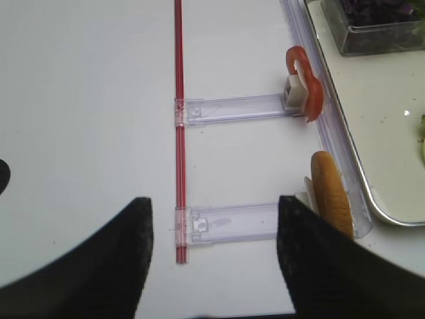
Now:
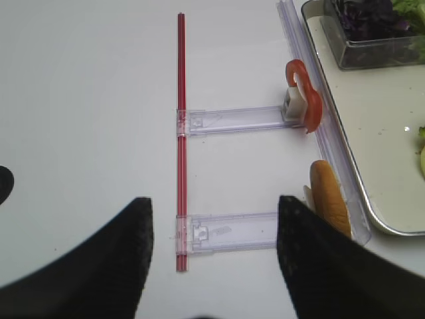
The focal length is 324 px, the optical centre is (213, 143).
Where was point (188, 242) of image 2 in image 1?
[188, 234]
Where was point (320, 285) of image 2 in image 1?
on the gripper
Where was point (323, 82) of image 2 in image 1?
[324, 68]
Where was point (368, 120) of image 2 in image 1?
[370, 108]
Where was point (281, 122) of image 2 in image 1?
[281, 111]
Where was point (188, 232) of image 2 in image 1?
[188, 224]
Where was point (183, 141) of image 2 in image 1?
[181, 131]
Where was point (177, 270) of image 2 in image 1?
[177, 262]
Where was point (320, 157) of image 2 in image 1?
[321, 147]
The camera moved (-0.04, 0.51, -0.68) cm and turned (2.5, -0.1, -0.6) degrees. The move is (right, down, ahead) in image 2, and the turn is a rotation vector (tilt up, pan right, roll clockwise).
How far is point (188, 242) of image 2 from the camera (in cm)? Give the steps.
Match in image 1: (188, 234)
Lens distortion: small
Without the rotation = (188, 234) rotated by (-2.5, 0.1, 0.6) degrees = (187, 249)
Parallax in y = 249 - 242 = 7 px, too small to triangulate
Estimated depth ≈ 32.7 cm
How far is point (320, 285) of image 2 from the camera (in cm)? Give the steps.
Match in image 1: it moves with the camera, so can't triangulate
Estimated depth ≈ 8.0 cm
